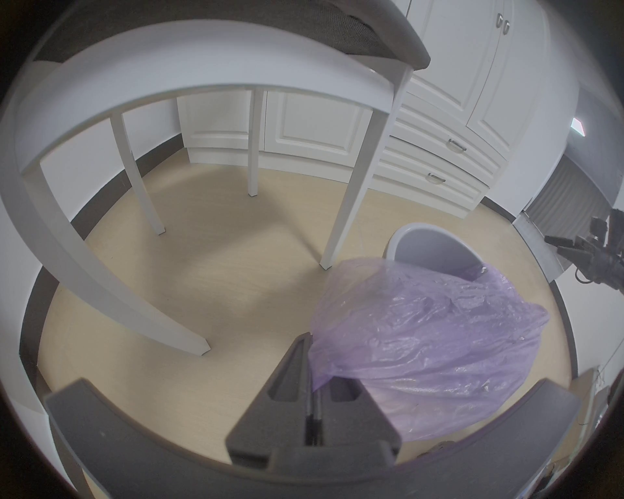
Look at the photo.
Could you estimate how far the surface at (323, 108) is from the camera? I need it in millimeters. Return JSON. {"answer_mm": 497}
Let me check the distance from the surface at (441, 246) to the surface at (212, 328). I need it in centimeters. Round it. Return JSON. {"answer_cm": 44}
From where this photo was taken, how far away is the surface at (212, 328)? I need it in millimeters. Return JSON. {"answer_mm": 286}
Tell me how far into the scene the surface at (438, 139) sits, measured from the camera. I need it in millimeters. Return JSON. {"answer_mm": 509}
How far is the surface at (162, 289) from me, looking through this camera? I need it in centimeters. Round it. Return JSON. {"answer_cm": 31}
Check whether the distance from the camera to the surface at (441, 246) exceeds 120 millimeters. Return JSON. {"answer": true}
